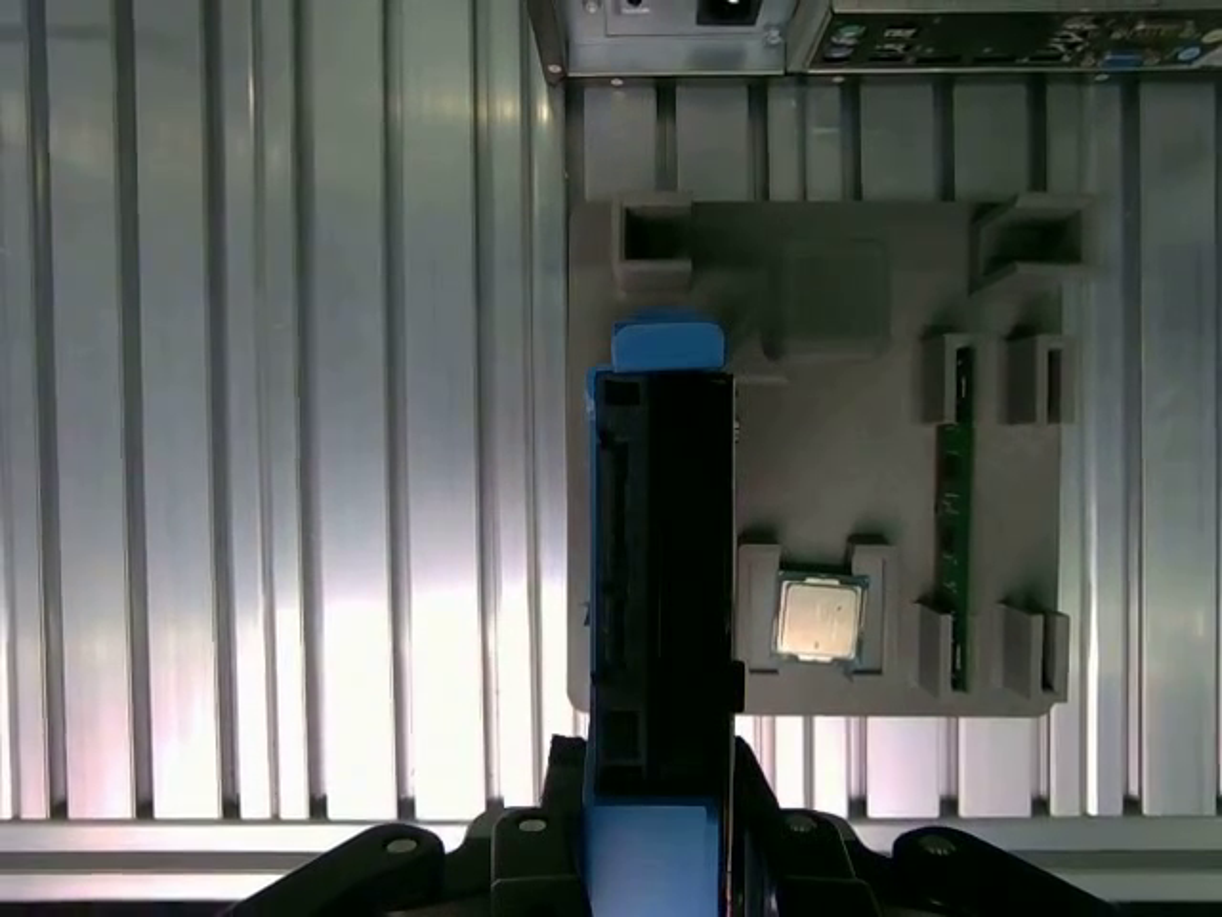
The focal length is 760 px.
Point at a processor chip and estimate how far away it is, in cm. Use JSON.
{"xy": [821, 610], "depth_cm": 30.8}
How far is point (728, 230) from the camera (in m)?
0.318
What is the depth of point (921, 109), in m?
0.319
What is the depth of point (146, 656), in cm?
33.4
